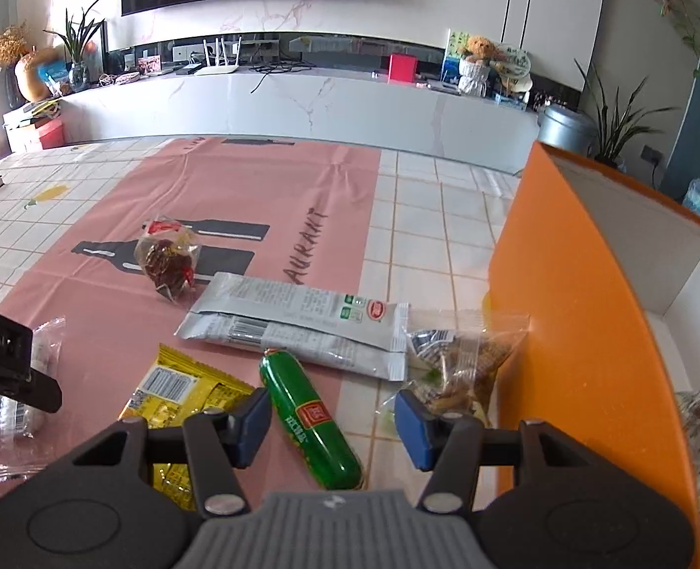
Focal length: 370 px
Q: Check: the point near x=460, y=362 nearer than 80 millimetres to camera? Return a boolean.
A: False
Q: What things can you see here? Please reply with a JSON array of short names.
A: ["green wrapped tube", "yellow packet", "silver packet", "clear bag with brown contents", "wrapped dark red item", "orange box", "black gripper with blue tips", "teddy bear", "white router", "potted plants", "checked cloth with pink panel"]
Q: I'd like to know the distance between the yellow packet near x=177, y=392 and the sausage near x=311, y=419. Give it in millimeters. Roughly is fine. Don't use digits.
A: Seventy-two millimetres.
Q: Of the yellow packet near x=177, y=392 and the grey bar near x=291, y=327, which is a longer way from the camera?
A: The grey bar.
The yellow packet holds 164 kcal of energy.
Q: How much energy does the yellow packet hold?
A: The yellow packet holds 164 kcal.
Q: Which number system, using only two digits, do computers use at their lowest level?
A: Binary.
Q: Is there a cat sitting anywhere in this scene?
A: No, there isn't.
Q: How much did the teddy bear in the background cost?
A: Can't tell from the photo.
